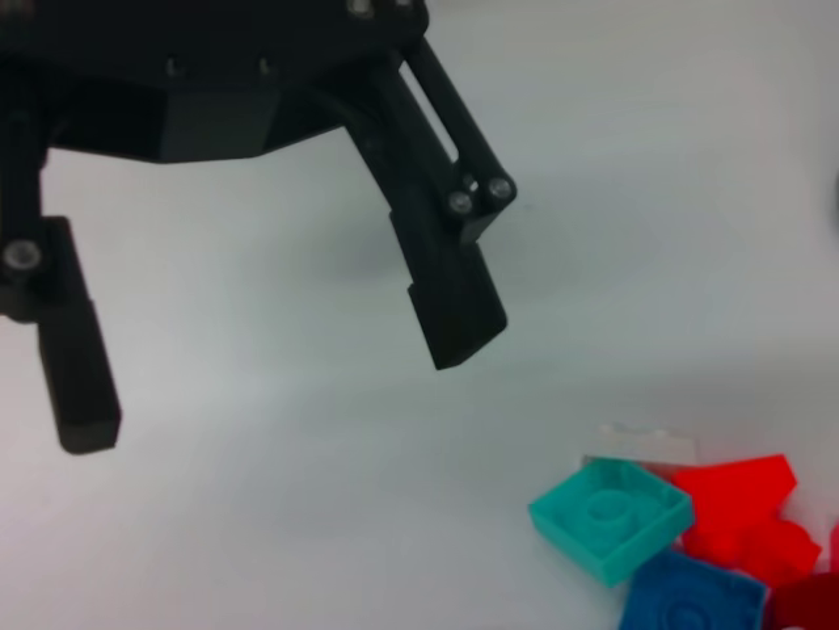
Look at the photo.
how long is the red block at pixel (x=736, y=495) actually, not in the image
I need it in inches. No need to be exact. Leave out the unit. 1
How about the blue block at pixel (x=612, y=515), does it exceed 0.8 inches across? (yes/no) Yes
